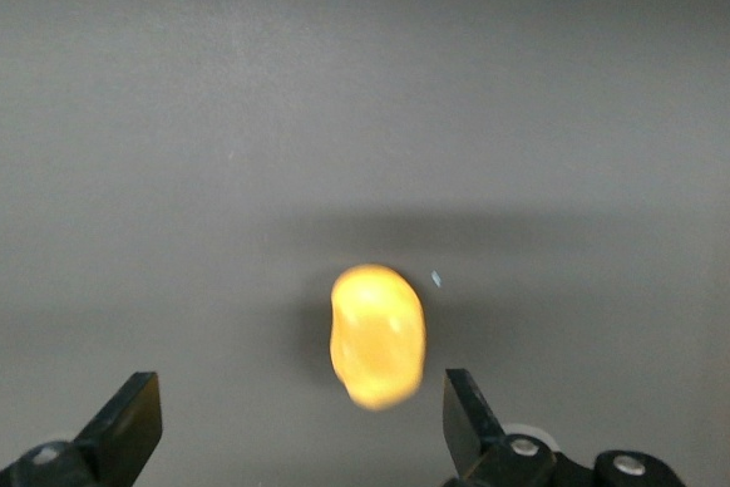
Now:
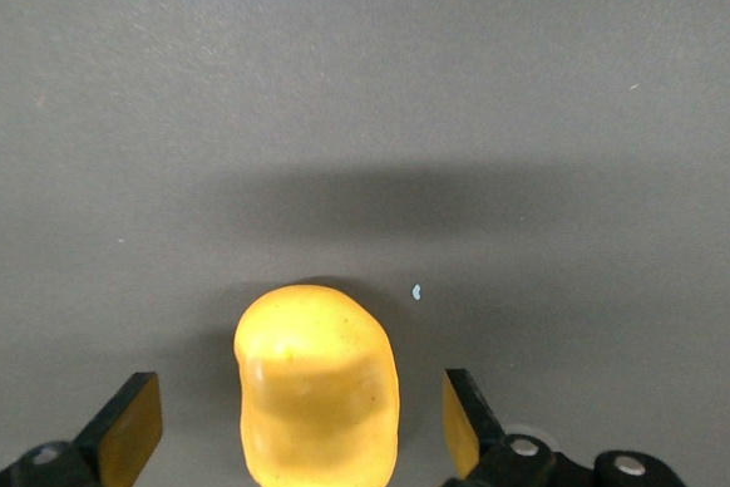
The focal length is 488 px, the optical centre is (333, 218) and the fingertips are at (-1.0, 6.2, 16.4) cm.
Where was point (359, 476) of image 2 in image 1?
[400, 376]
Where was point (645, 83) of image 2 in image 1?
[617, 158]
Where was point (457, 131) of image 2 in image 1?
[473, 184]
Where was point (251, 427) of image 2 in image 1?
[341, 342]
